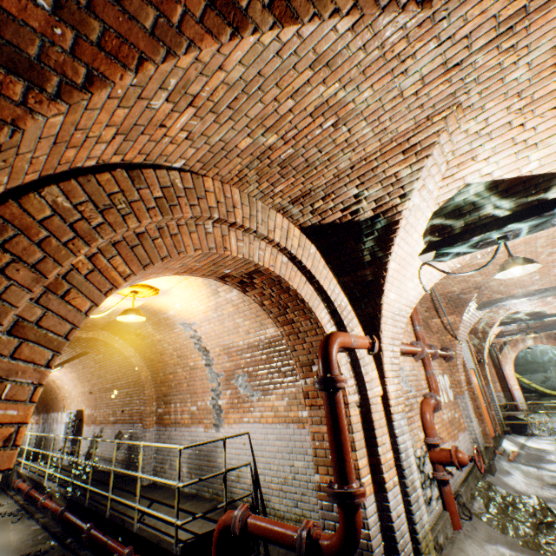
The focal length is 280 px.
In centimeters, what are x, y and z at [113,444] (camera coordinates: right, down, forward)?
(-539, 545, 910)

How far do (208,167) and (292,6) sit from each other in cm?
141

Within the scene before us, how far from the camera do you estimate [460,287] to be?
6699mm

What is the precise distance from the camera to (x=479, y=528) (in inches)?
176

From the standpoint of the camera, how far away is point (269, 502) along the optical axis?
4746 millimetres

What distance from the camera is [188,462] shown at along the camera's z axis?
6.41m

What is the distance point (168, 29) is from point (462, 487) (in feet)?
25.0

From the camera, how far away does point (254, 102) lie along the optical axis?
2002mm

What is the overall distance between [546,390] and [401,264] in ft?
97.5

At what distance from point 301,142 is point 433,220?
209 cm

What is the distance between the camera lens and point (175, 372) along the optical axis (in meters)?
7.19

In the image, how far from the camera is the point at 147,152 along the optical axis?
6.77 feet

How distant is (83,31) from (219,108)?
34.9 inches

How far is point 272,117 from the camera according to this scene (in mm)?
2211

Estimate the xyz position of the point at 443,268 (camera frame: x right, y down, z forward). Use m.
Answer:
(2.82, -0.17, 4.74)

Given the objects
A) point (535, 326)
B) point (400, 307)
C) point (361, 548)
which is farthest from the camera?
point (535, 326)

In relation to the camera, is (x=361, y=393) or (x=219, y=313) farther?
(x=219, y=313)

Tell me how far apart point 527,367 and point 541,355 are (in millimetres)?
1666

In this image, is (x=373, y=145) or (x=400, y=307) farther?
(x=400, y=307)

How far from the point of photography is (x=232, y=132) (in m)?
2.24

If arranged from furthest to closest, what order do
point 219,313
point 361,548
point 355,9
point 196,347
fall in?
point 196,347 > point 219,313 > point 361,548 > point 355,9

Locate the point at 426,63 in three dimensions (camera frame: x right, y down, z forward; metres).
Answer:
(1.06, -1.54, 2.00)

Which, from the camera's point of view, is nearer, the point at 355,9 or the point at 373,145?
the point at 355,9
